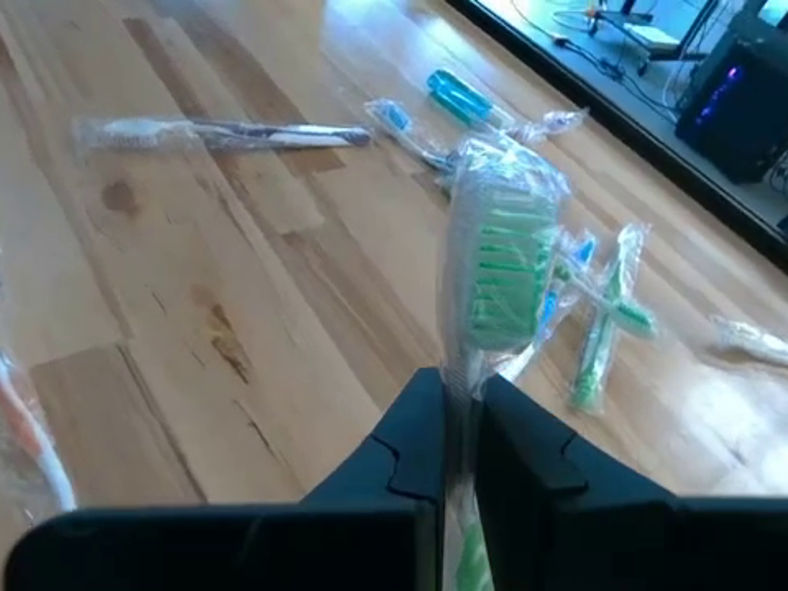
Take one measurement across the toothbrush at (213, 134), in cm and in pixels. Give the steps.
True span ~ 20.3 cm
Opposite edges: (76, 134), (370, 134)
Span in pixels = 370 - 76 = 294 px
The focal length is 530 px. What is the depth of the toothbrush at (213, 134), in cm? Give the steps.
Distance from the camera = focal length * true span / span in pixels = 530 * 20.3 / 294 = 36.6 cm
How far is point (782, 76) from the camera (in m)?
2.473
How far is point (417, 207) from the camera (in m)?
0.386
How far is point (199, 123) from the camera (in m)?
0.367
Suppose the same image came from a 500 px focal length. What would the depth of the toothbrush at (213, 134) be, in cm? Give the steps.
Distance from the camera = focal length * true span / span in pixels = 500 * 20.3 / 294 = 34.5 cm
